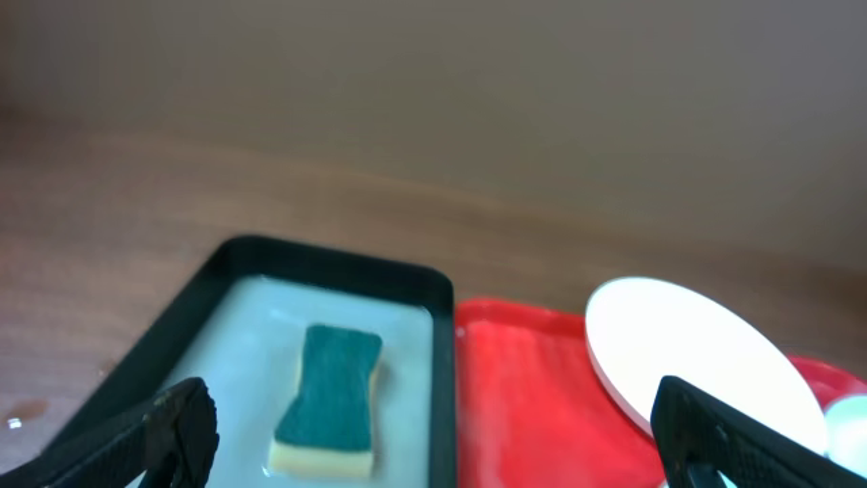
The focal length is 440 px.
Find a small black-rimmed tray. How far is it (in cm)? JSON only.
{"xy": [272, 286], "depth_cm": 36.8}
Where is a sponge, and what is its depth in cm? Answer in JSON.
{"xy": [323, 434], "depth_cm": 23.5}
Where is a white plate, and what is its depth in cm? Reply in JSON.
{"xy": [664, 332], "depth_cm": 40.4}
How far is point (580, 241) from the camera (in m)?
0.571
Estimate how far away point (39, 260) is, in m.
0.346
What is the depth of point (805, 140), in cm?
58.1
